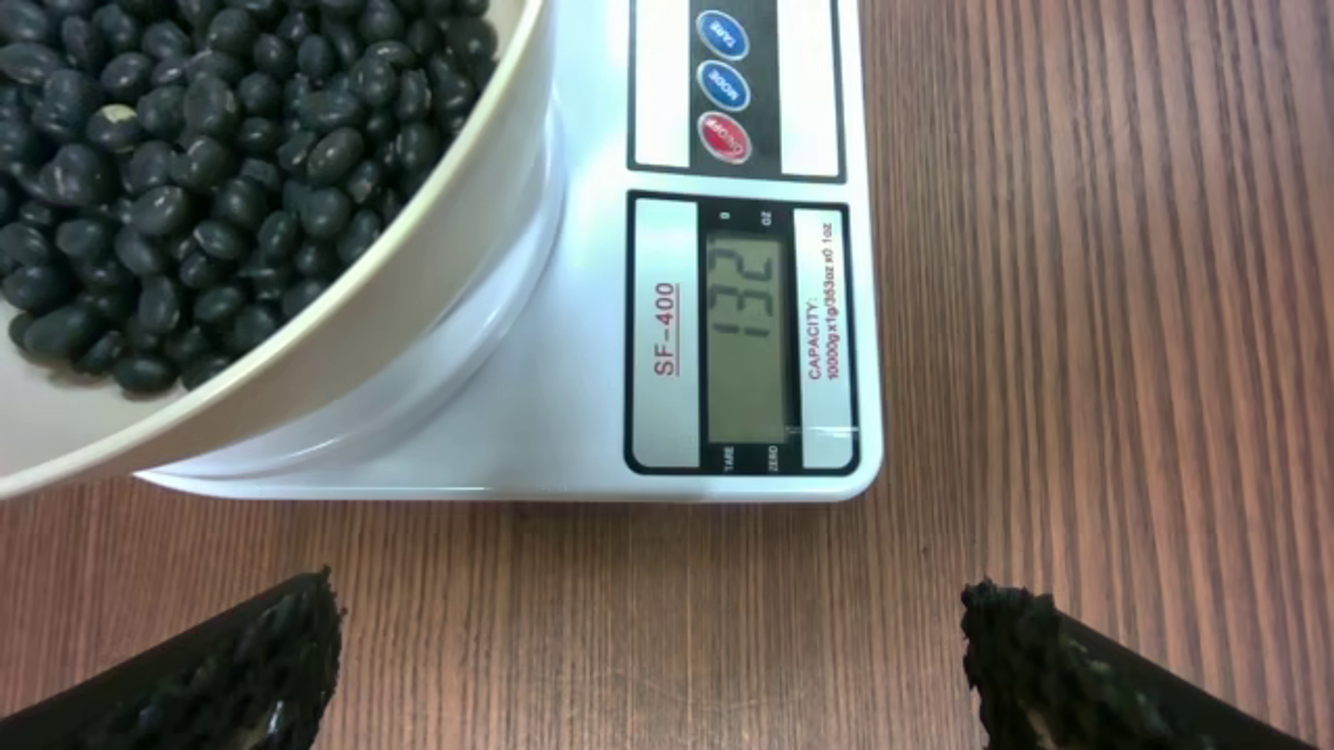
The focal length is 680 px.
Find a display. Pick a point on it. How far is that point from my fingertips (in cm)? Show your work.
Where the fingertips would meet: pixel (661, 616), depth ≈ 9.5 cm
Display: pixel (743, 257), depth ≈ 16.4 cm
Ahead = object depth - fingertip depth = 16.4 - 9.5 = 6.9 cm
Right of the fingertips ≈ 1.9 cm
Down from the fingertips ≈ -6.3 cm
Straight-line distance = √(ahead² + right² + down²) = √(6.9² + 1.9² + (-6.3)²) = 9.5 cm
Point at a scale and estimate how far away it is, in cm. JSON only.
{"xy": [647, 367], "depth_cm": 15.6}
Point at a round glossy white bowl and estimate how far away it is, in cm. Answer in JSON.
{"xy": [140, 436], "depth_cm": 7.1}
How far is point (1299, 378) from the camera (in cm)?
18.1
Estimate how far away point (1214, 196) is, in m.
0.190
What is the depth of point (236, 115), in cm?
12.4
